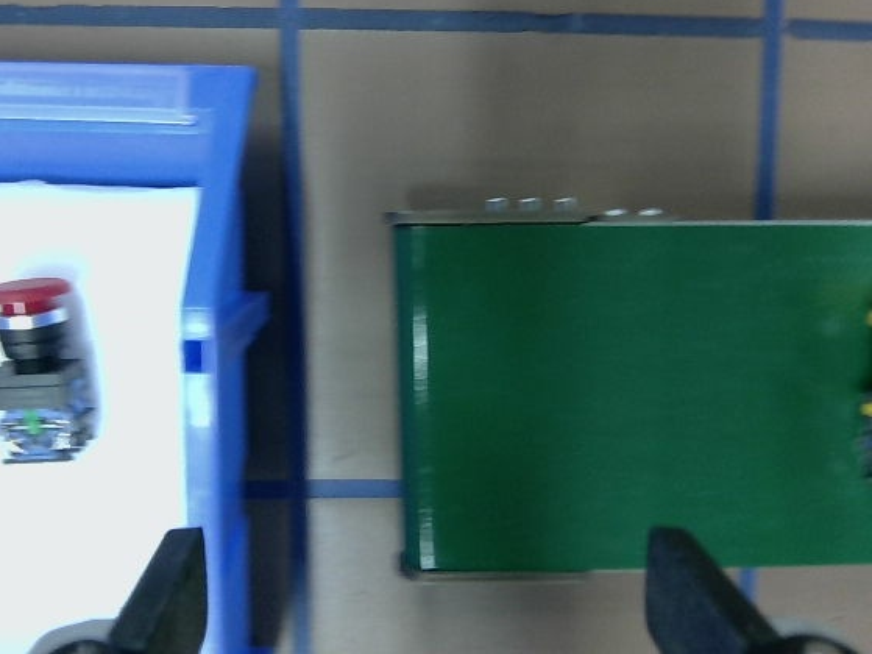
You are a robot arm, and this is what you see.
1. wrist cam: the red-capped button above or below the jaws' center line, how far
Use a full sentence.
In the wrist camera image, the vertical offset of the red-capped button from the gripper's pointing line is 0.04 m up.
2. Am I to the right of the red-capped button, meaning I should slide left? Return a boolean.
True
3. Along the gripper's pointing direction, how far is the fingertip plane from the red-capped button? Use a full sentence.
Along the gripper's pointing direction, the red-capped button lies ahead of the fingertips by 0.14 m.
